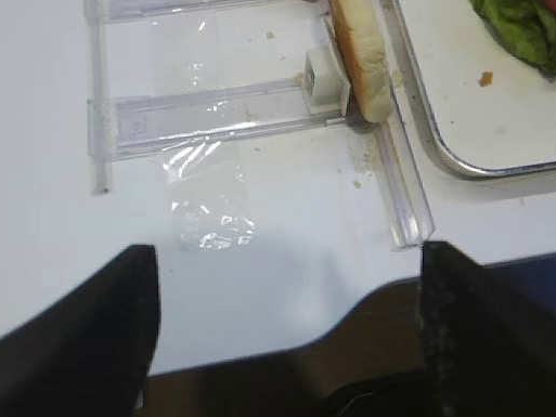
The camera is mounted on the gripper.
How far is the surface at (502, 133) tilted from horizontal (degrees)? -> 1°
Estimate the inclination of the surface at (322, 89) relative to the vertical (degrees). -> 2°
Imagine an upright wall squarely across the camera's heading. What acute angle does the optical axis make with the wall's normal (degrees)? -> 71°
